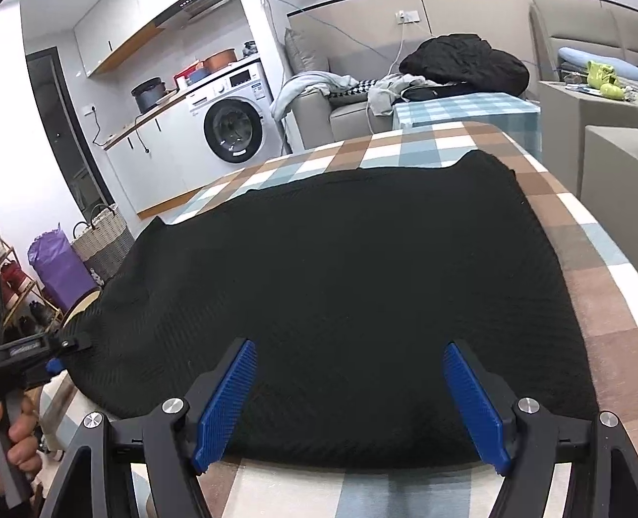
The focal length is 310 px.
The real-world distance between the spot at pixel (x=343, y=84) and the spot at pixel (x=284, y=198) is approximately 1799 millimetres.
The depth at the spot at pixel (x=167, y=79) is 2377 millimetres.
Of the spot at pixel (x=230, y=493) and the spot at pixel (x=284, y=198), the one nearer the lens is the spot at pixel (x=230, y=493).
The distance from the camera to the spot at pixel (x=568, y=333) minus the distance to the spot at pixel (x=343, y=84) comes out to -1681 millimetres.
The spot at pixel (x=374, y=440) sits 131 millimetres from the camera.
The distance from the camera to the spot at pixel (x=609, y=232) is 271 millimetres.
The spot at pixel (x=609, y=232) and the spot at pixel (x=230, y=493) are 494 millimetres apart.
